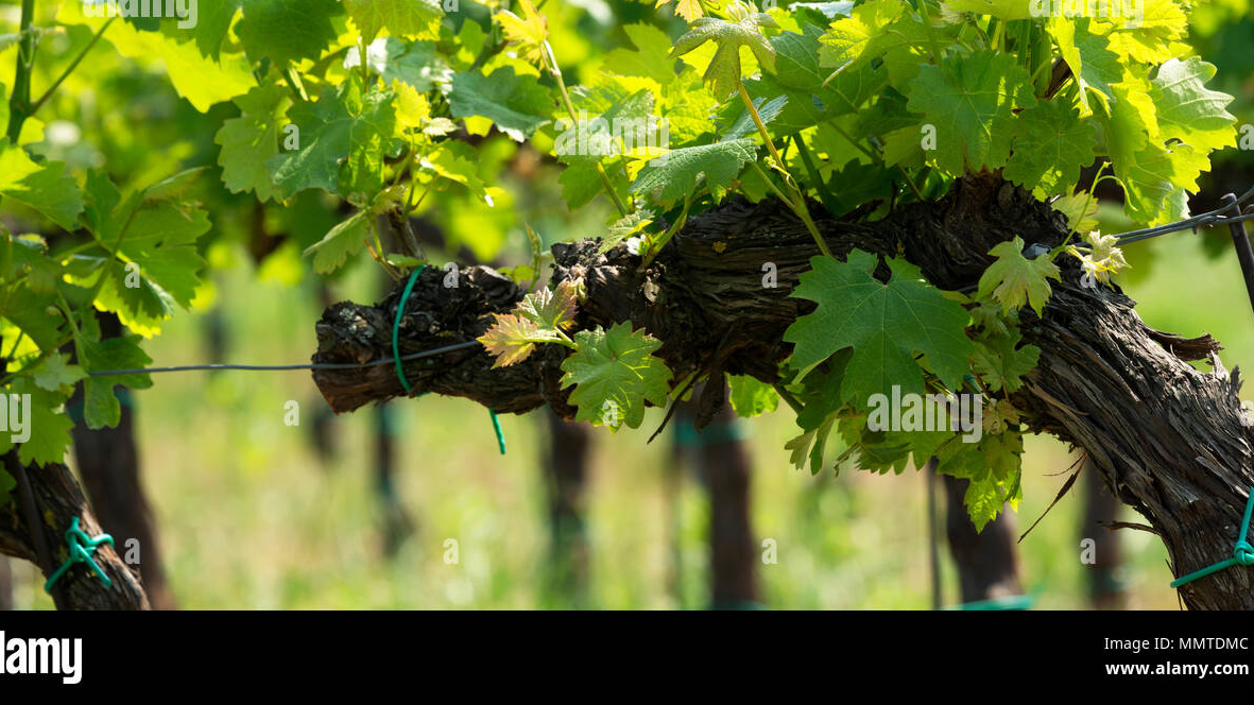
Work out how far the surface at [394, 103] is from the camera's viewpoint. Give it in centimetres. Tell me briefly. Looks like 103.3 centimetres.
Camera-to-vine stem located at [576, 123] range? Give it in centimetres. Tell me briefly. I'd estimate 102.7 centimetres.
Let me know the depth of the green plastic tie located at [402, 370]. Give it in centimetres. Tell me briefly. Its depth is about 105.4 centimetres.
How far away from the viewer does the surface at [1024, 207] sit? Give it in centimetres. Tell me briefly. It's roughly 97.3 centimetres from the lens.
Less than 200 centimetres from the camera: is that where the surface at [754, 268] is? yes
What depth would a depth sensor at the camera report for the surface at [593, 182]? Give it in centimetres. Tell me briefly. Approximately 102.8 centimetres.
